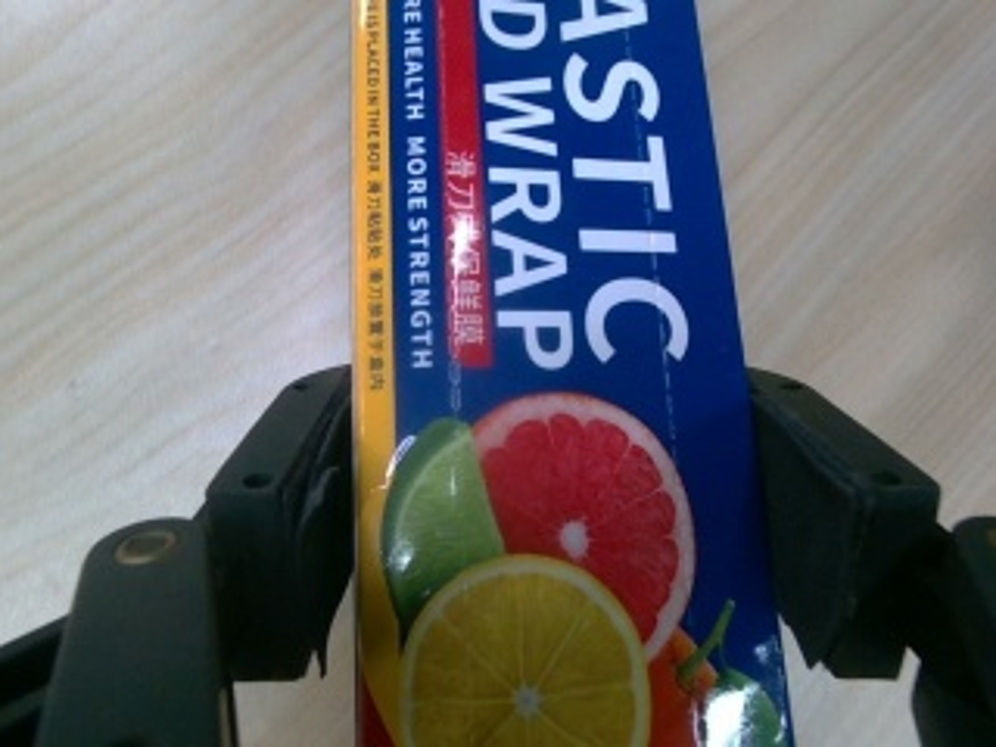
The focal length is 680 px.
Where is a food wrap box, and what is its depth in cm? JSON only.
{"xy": [571, 620], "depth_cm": 7.2}
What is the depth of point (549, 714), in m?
0.07
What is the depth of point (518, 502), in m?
0.07
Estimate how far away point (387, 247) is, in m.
0.08
